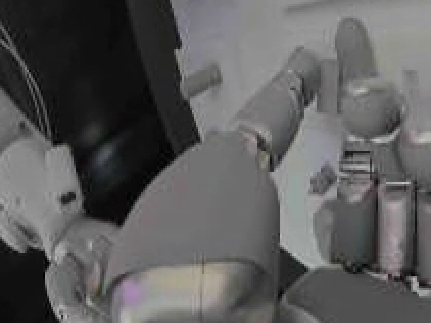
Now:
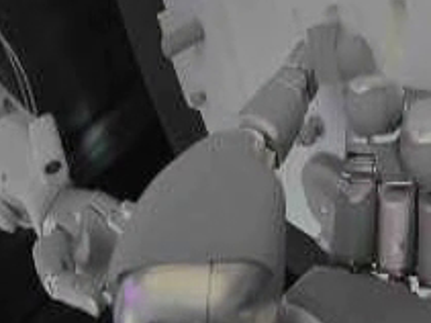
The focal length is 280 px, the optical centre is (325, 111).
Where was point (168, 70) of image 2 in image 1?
[184, 109]
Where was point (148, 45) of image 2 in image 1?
[164, 81]
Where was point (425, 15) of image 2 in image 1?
out of view
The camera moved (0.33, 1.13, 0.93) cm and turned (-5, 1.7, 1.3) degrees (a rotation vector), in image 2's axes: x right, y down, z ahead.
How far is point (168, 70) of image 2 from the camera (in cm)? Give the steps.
Same point in image 1: (184, 109)
Lens distortion: too large to triangulate
Estimated depth ≈ 37.1 cm
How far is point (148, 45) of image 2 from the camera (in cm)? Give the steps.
Same point in image 1: (164, 81)
Lens distortion: too large to triangulate
Estimated depth ≈ 40.1 cm
